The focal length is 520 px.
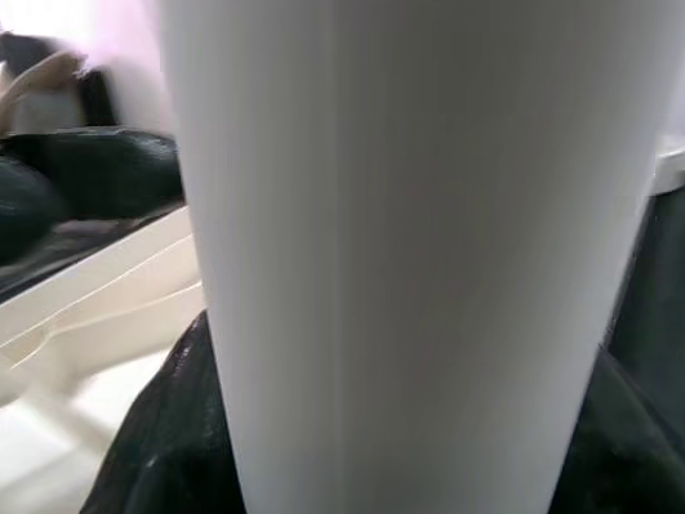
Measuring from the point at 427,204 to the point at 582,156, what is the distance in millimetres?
15

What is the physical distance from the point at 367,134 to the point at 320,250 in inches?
0.49

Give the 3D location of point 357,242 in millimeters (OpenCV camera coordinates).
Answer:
(1, -1, 51)

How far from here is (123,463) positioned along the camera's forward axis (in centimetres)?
5.7

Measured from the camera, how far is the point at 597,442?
0.198ft

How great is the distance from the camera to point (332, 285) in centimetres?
5.4

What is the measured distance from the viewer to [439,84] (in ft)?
0.148

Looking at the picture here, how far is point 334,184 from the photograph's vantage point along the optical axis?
0.049 metres

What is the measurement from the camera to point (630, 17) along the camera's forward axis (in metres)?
0.044

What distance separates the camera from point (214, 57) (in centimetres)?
4.9

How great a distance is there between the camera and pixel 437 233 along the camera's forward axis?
51 mm

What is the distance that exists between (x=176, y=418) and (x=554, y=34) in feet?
0.180

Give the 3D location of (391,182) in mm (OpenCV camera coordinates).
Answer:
(5, -7, 49)

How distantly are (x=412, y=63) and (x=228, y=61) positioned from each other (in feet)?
0.056

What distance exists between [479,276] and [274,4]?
3.2cm

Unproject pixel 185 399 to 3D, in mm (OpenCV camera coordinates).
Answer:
(-19, 17, 62)

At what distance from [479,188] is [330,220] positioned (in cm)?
1.4

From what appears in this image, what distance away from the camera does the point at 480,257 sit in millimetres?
52
